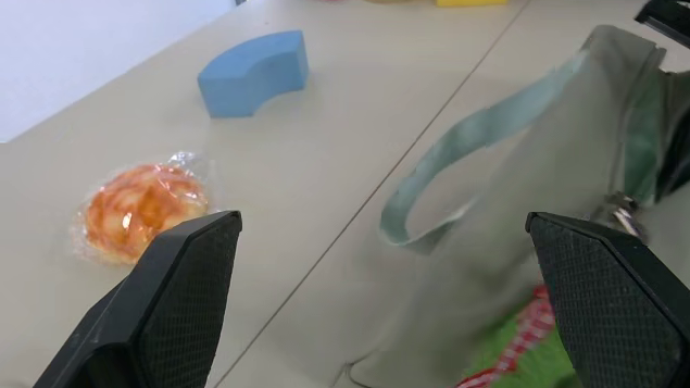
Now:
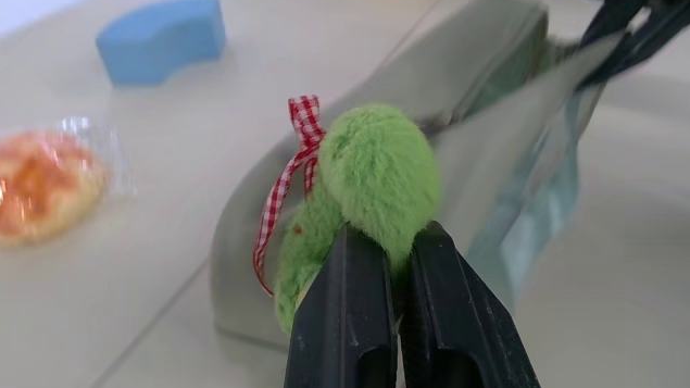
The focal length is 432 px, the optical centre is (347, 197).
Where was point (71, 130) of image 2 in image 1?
[180, 164]
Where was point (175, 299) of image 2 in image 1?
[272, 319]
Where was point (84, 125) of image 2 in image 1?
[190, 159]
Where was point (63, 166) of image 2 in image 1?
[175, 196]
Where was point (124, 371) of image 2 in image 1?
[231, 383]
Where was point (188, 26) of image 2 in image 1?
[276, 62]
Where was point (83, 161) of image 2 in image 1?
[190, 191]
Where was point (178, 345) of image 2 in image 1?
[277, 362]
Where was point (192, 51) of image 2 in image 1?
[279, 84]
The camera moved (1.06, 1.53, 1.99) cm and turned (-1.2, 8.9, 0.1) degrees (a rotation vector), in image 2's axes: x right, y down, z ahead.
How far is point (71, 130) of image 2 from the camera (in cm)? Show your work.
Same point in image 1: (180, 164)
Lens distortion: small
Without the rotation = (180, 164) rotated by (1.2, -8.9, -0.1) degrees = (97, 152)
Parallax in x = 97 - 71 = 26 px
Pixels from centre = 97 - 347 = -250 px
Depth = (focal length * move right - pixels from centre * move ahead) / parallax = (432 * 1.06 - (-250) * 1.99) / 26 = (457.92 - (-497.5)) / 26 = 955.42 / 26 = 36.7 cm
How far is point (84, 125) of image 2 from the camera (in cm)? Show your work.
Same point in image 1: (190, 159)
Lens distortion: small
Without the rotation = (190, 159) rotated by (1.2, -8.9, -0.1) degrees = (108, 147)
Parallax in x = 108 - 84 = 24 px
Pixels from centre = 108 - 347 = -239 px
Depth = (focal length * move right - pixels from centre * move ahead) / parallax = (432 * 1.06 - (-239) * 1.99) / 24 = (457.92 - (-475.61)) / 24 = 933.53 / 24 = 38.9 cm
